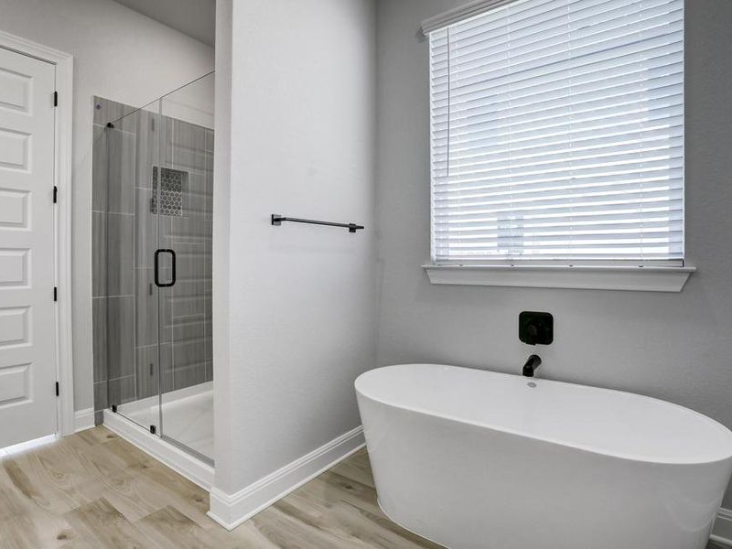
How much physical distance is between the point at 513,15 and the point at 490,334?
1629mm

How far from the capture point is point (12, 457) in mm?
2203

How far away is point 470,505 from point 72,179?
9.28 feet

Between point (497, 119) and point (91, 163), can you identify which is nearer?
point (497, 119)

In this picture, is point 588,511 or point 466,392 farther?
point 466,392

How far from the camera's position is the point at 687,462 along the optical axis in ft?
3.60

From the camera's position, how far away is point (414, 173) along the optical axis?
7.79 ft

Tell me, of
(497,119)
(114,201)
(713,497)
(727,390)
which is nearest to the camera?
(713,497)

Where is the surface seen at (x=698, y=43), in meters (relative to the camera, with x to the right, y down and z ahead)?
(1.33, -0.92, 1.61)

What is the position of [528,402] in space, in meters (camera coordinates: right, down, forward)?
(0.76, 0.60, 1.88)

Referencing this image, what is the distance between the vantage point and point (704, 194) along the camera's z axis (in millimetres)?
1616

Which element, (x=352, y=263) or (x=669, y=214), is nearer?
(x=669, y=214)

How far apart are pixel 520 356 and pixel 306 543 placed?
4.20 feet

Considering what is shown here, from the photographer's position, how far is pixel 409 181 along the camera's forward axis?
7.86 ft

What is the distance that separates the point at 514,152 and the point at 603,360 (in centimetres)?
109

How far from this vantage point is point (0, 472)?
6.70 feet

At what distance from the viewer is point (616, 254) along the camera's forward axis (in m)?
1.81

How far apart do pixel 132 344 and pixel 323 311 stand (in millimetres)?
1299

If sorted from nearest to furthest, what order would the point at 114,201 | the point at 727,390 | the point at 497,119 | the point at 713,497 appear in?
1. the point at 713,497
2. the point at 727,390
3. the point at 497,119
4. the point at 114,201

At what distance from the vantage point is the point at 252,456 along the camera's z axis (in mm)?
1766

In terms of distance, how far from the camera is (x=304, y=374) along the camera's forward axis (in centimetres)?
203

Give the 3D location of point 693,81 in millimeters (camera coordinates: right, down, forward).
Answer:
(1317, -775, 1624)

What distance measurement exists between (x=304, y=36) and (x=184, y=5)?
134cm
